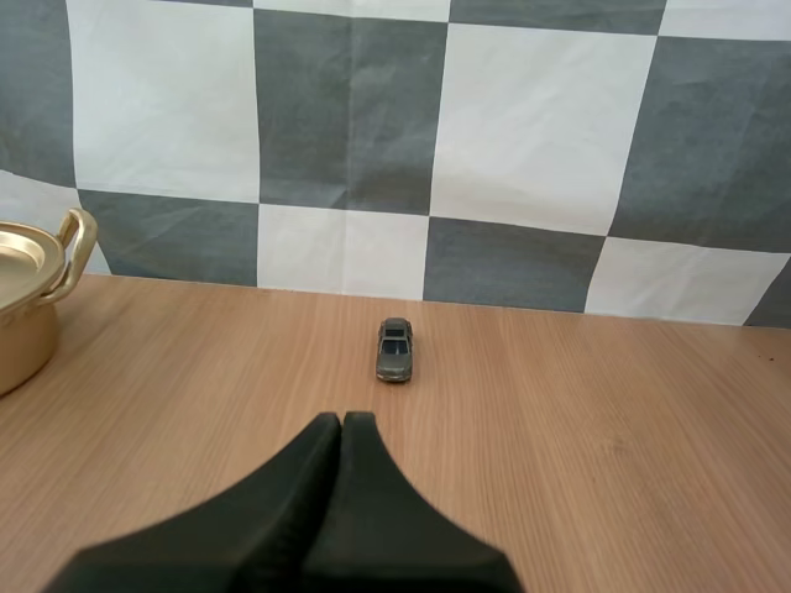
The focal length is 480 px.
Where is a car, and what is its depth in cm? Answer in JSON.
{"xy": [393, 352], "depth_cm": 35.4}
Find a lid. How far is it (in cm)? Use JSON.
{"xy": [31, 253], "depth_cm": 34.2}
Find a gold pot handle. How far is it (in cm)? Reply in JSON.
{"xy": [78, 222], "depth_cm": 35.3}
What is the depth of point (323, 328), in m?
0.405
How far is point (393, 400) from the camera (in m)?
0.336
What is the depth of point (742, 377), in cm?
39.2
